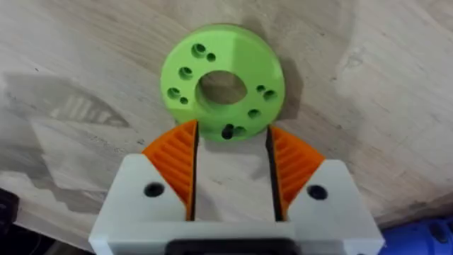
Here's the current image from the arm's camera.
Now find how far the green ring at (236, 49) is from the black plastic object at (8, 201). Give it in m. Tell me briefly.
Around 0.330 metres, point to point.
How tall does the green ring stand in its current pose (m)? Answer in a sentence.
I'd say 0.027 metres.
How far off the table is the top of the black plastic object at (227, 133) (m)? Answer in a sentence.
It reaches 0.034 metres.
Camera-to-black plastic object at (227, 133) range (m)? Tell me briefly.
0.184 metres or so.
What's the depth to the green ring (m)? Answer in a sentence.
I'd estimate 0.159 metres.
